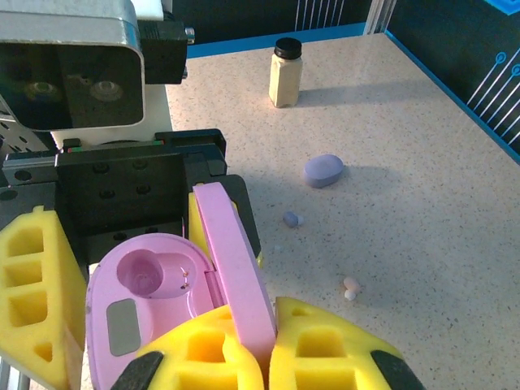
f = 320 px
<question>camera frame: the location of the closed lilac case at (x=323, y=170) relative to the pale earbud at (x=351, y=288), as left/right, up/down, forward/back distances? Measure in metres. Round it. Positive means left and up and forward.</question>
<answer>[0.02, 0.14, 0.08]</answer>
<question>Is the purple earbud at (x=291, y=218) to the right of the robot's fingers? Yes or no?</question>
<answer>Yes.</answer>
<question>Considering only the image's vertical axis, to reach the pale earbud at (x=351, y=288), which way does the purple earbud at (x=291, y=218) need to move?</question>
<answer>down</answer>
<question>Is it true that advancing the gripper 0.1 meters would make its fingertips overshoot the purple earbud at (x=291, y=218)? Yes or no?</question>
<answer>No.</answer>
